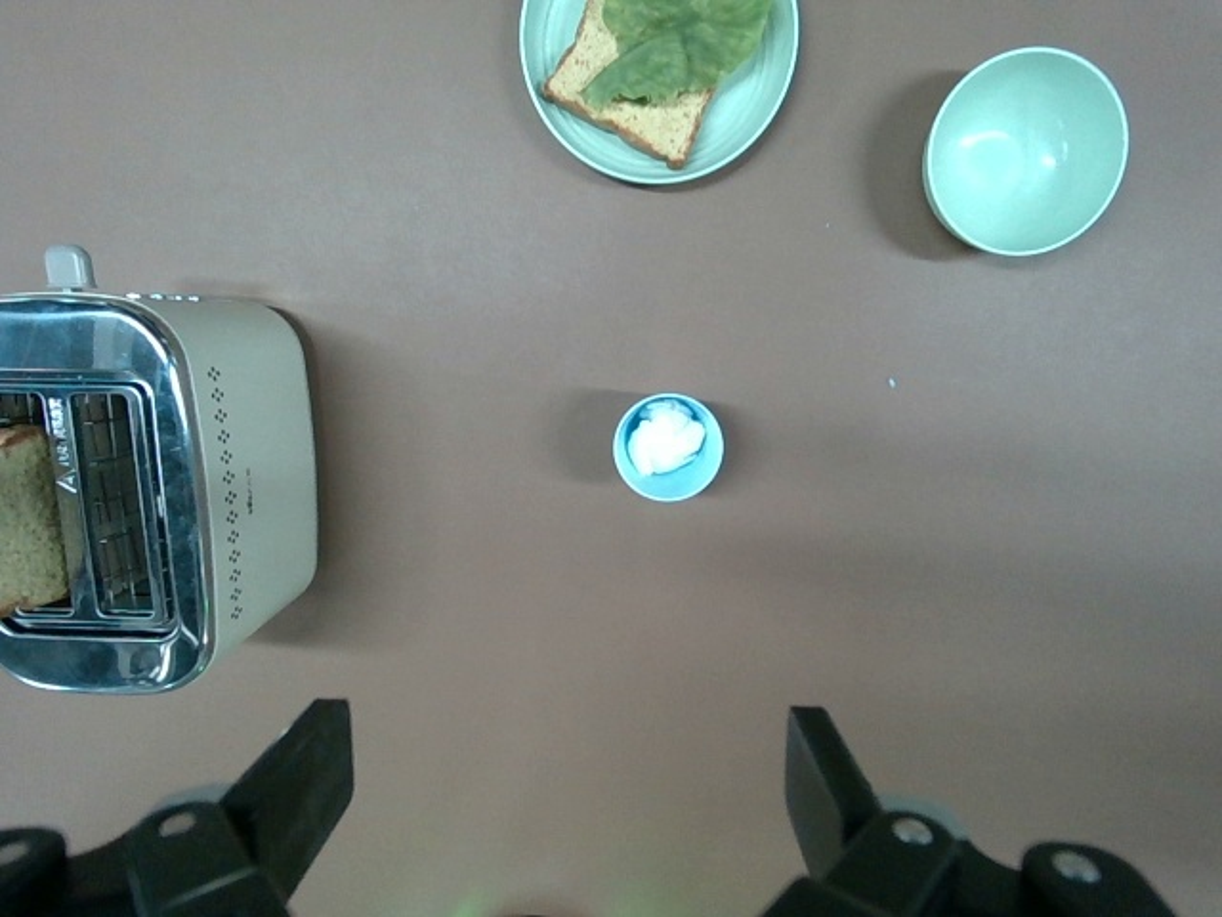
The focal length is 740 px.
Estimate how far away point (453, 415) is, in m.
0.605
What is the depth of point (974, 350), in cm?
57.9
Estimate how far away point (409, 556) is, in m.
0.630
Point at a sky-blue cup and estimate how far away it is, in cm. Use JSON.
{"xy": [684, 482], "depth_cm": 55.0}
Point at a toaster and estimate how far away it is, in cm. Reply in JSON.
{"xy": [167, 400], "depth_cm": 43.3}
